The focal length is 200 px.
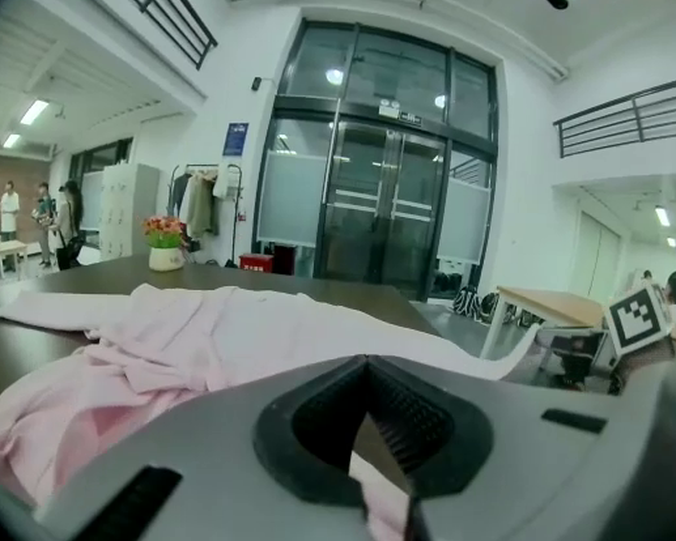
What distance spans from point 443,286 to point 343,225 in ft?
6.17

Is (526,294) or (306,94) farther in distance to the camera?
(306,94)

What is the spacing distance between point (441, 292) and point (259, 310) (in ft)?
10.17

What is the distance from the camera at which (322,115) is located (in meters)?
2.29

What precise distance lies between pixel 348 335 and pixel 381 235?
2407mm

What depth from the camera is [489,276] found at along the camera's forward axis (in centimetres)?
247.3

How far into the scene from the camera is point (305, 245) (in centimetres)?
274.5

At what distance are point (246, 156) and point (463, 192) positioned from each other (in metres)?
3.08

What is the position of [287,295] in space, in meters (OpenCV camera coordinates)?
(-0.141, 0.071, 0.544)

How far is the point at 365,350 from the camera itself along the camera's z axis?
0.33m

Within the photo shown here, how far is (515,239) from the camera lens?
89.83 inches

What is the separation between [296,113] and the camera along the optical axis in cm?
229.1

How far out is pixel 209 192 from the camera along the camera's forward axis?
200.5 cm

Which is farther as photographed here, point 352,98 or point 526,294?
point 352,98

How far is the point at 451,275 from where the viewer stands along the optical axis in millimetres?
2859

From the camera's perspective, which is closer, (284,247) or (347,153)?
(347,153)

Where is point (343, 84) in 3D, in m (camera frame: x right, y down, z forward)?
(0.000, -2.707, 2.188)

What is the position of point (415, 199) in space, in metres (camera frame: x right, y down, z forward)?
(1.065, -0.995, 2.505)

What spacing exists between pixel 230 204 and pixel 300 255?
1.15 meters

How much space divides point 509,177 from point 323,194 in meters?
2.75

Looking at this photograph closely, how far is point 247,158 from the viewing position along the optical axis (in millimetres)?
2178
